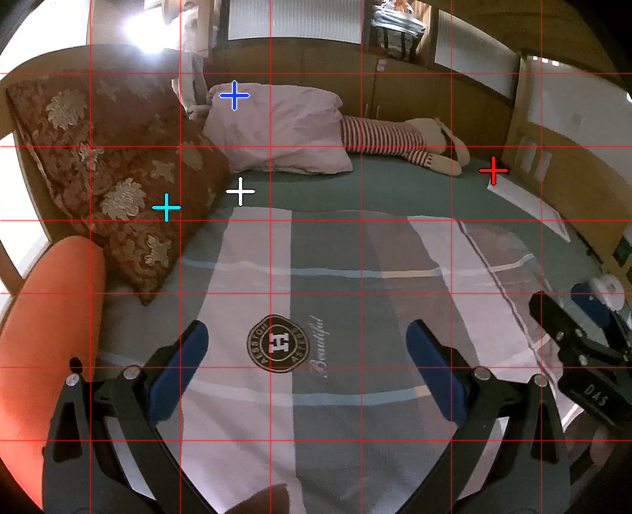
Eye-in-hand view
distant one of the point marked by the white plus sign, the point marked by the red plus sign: point marked by the red plus sign
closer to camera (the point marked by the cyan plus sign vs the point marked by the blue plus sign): point marked by the cyan plus sign
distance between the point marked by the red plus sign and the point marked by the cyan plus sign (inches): 64.2
